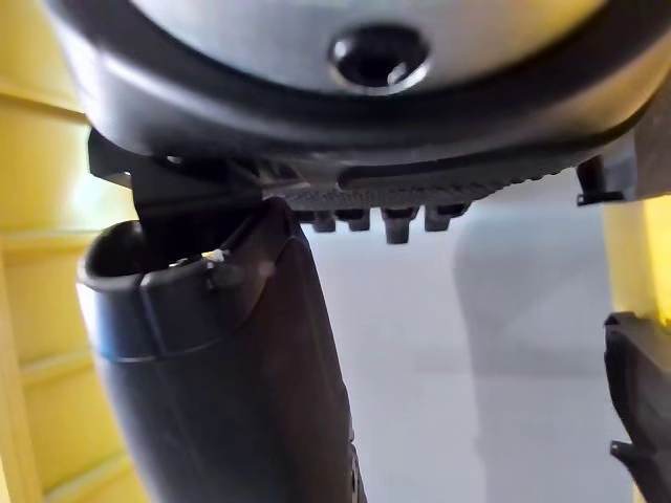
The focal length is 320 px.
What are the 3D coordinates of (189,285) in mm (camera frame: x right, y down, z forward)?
(-24, 5, 50)

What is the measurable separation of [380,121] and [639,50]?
0.045 metres

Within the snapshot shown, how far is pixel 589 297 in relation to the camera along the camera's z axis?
142 millimetres

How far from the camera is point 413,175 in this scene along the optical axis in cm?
6.9

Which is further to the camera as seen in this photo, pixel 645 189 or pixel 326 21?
pixel 645 189

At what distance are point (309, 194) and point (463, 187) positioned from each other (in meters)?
0.039

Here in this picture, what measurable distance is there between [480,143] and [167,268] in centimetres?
6.2

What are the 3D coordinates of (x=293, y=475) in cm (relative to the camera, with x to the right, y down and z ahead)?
(-1.0, 4.6, 6.7)

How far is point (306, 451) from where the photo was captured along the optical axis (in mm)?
66

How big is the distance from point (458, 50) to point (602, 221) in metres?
0.102

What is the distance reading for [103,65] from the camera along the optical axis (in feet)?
0.168

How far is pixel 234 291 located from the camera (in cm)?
5.3

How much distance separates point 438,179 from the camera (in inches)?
2.76

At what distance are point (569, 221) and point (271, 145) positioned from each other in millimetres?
128

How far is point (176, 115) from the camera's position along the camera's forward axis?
5.8 cm

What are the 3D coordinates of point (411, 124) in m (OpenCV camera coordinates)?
(0.013, -0.025, 0.060)

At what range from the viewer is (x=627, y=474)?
15.5cm

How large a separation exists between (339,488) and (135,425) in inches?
1.99

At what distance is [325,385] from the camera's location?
0.070 metres

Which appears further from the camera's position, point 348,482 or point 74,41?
point 348,482
